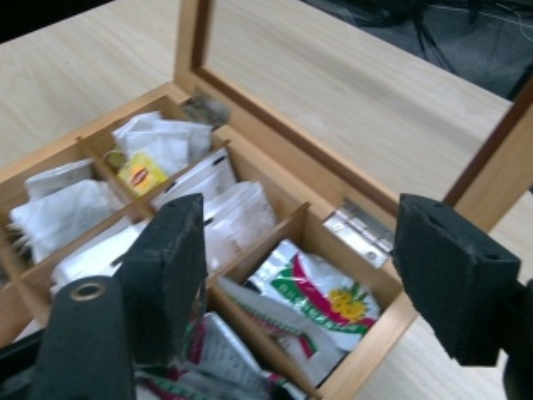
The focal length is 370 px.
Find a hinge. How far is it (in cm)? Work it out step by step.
Location: (354, 226)
Endpoints: (350, 247), (373, 219)
Apparent span = √((373 − 350)² + (247 − 219)²) = 36 px
True span ≈ 1.9 cm
Depth = focal length × true span / apparent span = 370 × 1.9 / 36 = 19.5 cm
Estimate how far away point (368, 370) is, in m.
0.160
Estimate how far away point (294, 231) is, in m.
0.213
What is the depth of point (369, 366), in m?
0.161
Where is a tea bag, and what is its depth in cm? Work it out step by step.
Location: (58, 216)
Endpoints: (25, 236), (106, 186)
Apparent span = √((106 − 25)² + (236 − 186)²) = 95 px
True span ≈ 5.6 cm
Depth = focal length × true span / apparent span = 370 × 5.6 / 95 = 21.8 cm
